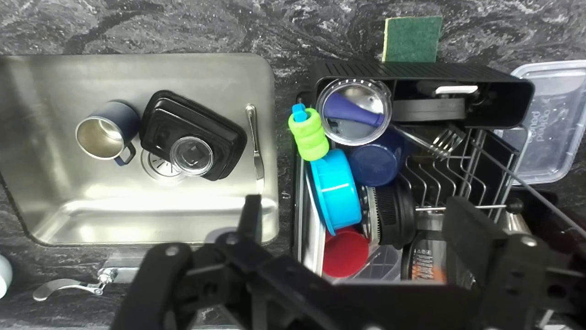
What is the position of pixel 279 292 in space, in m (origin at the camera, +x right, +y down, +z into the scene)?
(-0.003, 0.032, 0.086)

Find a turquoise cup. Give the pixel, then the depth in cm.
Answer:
(339, 192), 40.0 cm

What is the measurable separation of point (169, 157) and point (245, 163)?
166mm

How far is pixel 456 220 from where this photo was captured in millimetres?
150

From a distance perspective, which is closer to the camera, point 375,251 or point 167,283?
point 167,283

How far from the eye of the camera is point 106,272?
0.74 meters

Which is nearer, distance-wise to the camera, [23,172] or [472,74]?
[472,74]

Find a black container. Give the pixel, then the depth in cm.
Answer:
[197,133], 68.6 cm

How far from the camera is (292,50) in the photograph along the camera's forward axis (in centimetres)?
53.0

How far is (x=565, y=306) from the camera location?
0.11 meters

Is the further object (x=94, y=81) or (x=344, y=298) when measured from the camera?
(x=94, y=81)

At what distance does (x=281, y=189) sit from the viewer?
66.9 centimetres

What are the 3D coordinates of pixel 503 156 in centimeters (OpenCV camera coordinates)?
(29.3, -1.5, 46.8)

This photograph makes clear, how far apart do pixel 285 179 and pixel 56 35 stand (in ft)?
1.43

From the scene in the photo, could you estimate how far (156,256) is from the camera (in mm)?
104

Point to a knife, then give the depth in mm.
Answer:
[256, 146], 757 mm

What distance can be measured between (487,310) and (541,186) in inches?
28.54

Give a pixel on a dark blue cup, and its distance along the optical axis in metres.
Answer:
(372, 162), 0.415 metres

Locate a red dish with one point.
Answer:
(346,251)

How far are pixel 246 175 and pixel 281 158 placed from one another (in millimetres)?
193

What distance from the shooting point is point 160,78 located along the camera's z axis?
68.2cm

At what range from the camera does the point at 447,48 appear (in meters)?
0.53
